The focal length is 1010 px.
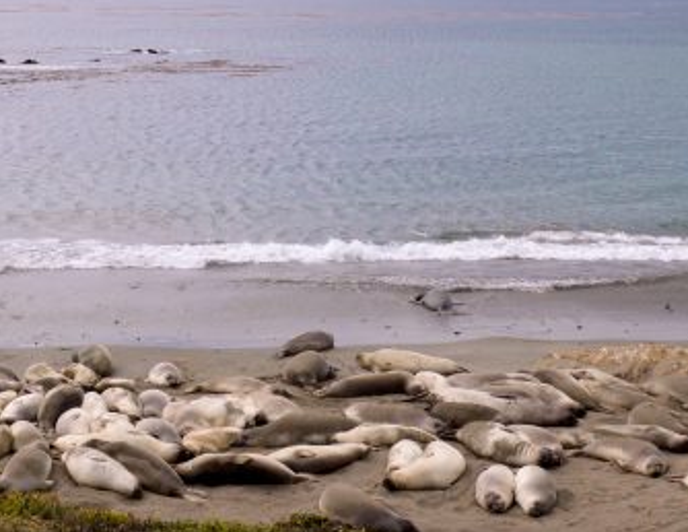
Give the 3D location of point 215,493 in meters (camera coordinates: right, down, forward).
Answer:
(-1.30, 2.25, 10.30)

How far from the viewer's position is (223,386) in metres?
13.4

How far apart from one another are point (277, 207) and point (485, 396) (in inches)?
529

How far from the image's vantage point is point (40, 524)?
26.8ft

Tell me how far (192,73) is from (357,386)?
49.6 m

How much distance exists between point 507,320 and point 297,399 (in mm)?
5963

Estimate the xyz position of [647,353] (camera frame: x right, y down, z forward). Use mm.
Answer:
(4257, 1199, 14653)

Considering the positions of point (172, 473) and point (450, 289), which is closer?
point (172, 473)

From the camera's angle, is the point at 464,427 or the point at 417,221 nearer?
the point at 464,427

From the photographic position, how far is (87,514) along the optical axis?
28.7 feet

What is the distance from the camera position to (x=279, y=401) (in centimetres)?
1264

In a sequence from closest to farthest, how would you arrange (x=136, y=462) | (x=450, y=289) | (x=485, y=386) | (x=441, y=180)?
1. (x=136, y=462)
2. (x=485, y=386)
3. (x=450, y=289)
4. (x=441, y=180)

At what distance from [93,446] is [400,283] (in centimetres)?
1001

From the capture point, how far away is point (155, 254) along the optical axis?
2115 centimetres

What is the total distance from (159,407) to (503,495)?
4.38 m

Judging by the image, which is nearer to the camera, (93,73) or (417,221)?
(417,221)

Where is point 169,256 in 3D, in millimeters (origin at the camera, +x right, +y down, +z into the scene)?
(-3654, -206, 21041)

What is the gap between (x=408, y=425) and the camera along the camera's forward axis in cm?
1190

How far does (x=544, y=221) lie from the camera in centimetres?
2403

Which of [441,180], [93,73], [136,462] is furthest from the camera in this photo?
[93,73]

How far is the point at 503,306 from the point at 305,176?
11141mm

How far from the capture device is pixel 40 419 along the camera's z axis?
11.9 metres

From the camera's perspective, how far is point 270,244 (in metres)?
22.1
